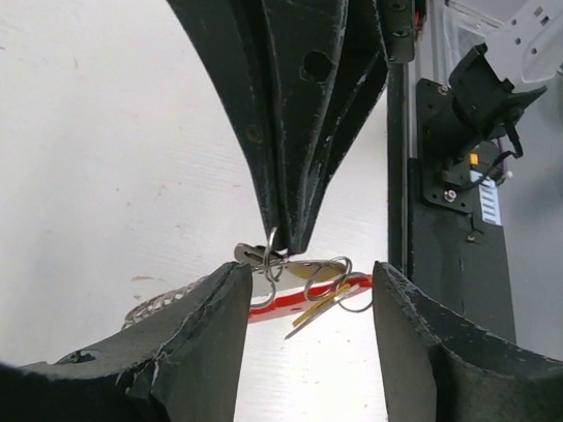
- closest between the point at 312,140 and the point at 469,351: the point at 469,351
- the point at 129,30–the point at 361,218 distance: 32 cm
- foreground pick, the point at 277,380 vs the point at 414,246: the point at 277,380
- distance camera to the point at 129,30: 50 cm
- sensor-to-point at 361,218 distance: 48 cm
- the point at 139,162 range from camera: 43 cm
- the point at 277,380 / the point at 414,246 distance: 21 cm
